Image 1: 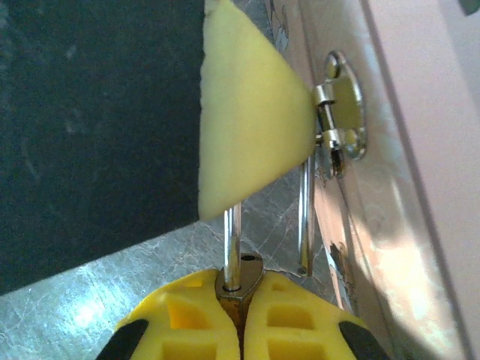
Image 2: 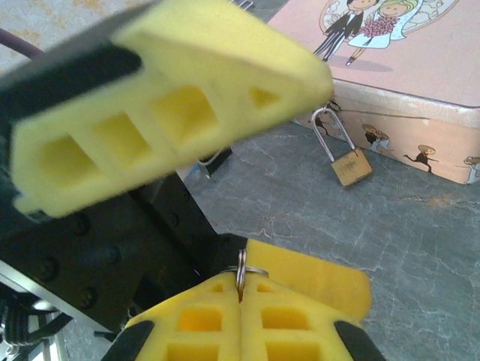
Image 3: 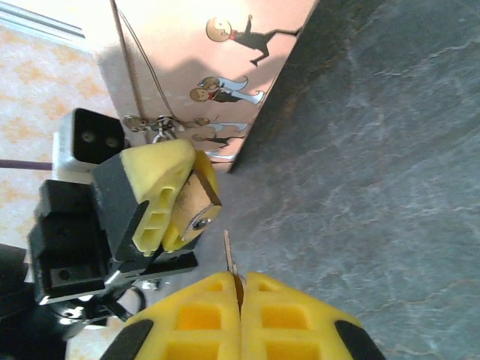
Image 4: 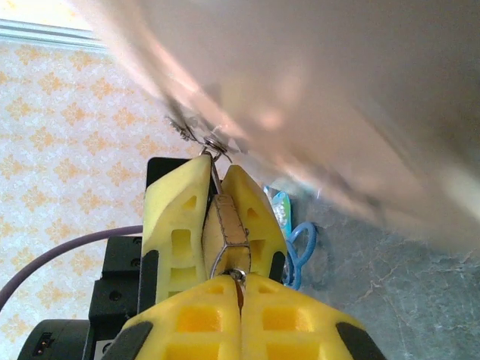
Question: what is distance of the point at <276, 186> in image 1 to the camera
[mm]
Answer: 133 mm

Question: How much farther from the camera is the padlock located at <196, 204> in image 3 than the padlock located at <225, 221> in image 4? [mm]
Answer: 56 mm

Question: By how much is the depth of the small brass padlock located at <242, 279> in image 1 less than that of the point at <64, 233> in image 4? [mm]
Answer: 605 mm

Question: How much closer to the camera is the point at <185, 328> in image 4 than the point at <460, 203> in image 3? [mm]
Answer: 42 mm

